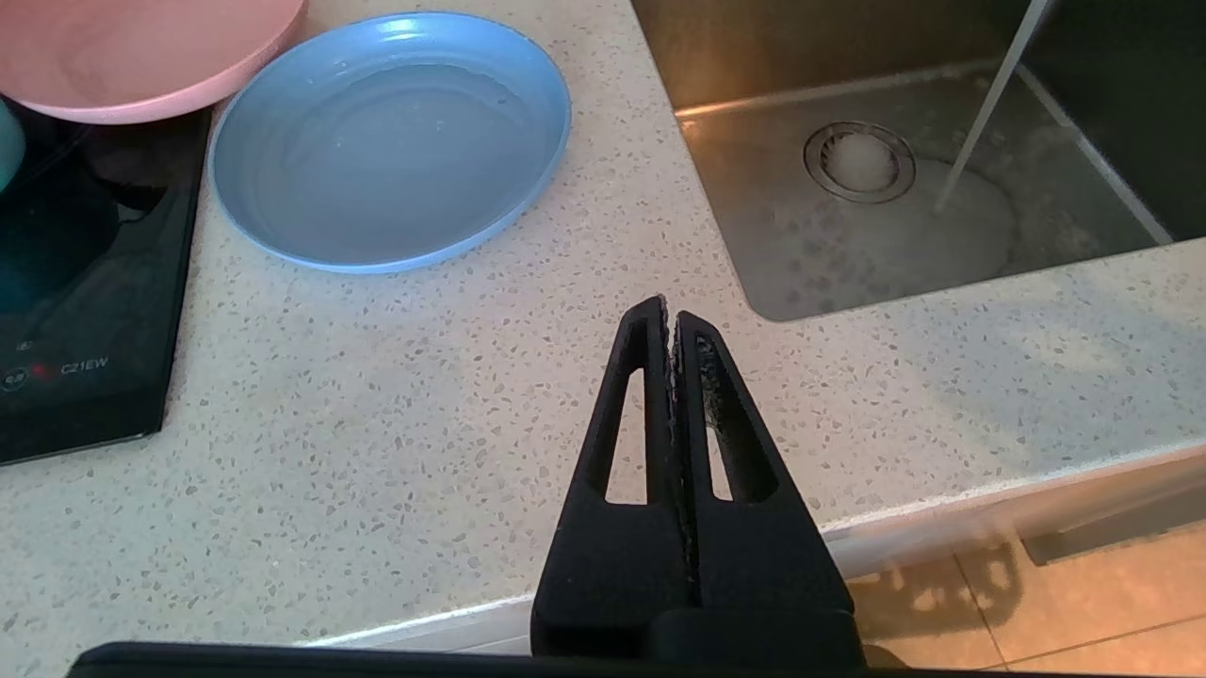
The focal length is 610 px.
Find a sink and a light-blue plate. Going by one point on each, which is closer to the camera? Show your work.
Sink: at (993, 224), depth ≈ 56.7 cm
Light-blue plate: at (390, 140), depth ≈ 37.7 cm
Comparison: 37.7 < 56.7
Closer: light-blue plate
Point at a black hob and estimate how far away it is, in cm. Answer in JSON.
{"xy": [75, 311], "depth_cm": 32.1}
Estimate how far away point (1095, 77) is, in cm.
61.3
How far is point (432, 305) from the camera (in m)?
0.321
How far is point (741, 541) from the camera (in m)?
0.080
